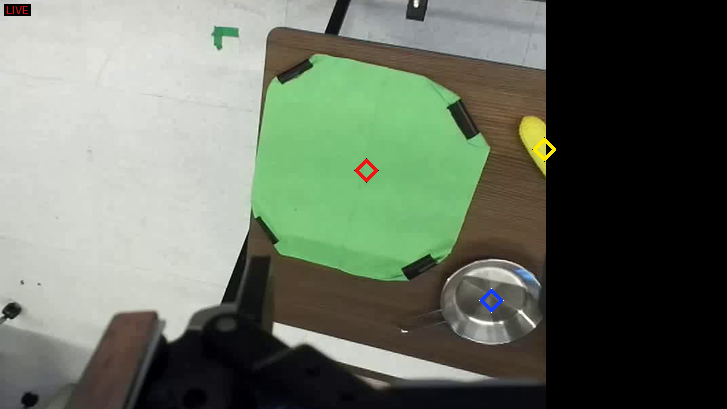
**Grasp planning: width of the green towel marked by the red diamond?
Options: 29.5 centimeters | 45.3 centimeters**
29.5 centimeters

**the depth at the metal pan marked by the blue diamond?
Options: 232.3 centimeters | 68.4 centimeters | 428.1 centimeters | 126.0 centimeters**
68.4 centimeters

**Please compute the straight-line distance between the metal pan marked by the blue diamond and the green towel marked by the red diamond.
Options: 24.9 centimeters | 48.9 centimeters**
24.9 centimeters

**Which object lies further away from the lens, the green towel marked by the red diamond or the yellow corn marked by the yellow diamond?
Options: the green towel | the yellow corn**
the green towel

